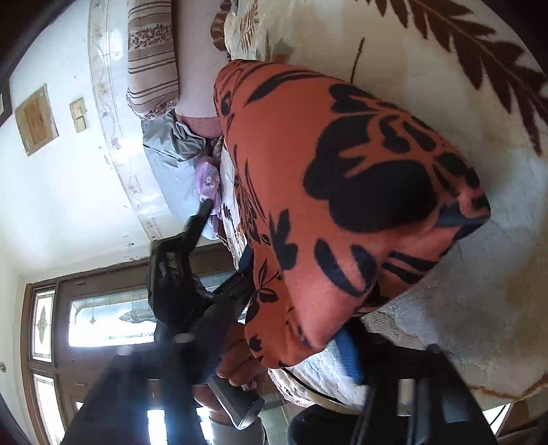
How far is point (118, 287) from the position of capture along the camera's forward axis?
1.14 metres

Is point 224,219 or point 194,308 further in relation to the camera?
point 224,219

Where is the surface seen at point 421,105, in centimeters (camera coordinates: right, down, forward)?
(7.0, -6.5, 6.8)

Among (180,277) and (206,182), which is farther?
(206,182)

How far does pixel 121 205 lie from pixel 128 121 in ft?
1.74

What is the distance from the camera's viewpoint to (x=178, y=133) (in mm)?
649

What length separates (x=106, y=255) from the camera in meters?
1.18

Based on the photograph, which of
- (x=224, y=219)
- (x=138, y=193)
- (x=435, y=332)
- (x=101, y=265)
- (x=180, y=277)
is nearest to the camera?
(x=435, y=332)

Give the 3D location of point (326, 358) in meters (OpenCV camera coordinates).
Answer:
(0.062, 0.149, 0.228)

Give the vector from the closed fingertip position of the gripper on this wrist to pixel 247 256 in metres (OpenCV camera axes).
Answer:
(-0.041, -0.014, 0.156)

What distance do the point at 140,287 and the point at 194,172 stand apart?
0.96 meters

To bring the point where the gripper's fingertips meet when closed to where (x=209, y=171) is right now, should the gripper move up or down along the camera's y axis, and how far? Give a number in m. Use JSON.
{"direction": "up", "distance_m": 0.274}

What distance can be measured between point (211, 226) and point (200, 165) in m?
0.30

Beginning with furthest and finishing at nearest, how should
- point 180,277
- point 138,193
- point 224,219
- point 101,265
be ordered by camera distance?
point 101,265, point 138,193, point 224,219, point 180,277

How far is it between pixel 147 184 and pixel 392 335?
1.22 m

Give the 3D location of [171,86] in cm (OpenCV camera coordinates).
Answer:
(-31.2, -45.3, 44.0)

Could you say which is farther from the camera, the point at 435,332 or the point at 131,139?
the point at 131,139

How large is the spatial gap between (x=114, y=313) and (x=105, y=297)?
0.14m

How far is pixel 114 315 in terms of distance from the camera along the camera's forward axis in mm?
1084

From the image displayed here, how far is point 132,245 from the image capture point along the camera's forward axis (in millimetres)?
1252

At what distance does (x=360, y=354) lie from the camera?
6.9cm

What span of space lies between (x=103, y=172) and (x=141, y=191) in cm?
26.1

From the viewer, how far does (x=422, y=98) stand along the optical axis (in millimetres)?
65

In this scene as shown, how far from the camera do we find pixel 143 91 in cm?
38.3

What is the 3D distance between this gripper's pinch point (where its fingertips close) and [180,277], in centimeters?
12.7

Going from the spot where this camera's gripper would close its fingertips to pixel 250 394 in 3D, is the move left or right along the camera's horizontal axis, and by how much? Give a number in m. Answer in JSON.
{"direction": "left", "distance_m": 0.027}

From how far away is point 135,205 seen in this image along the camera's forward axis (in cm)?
103.6
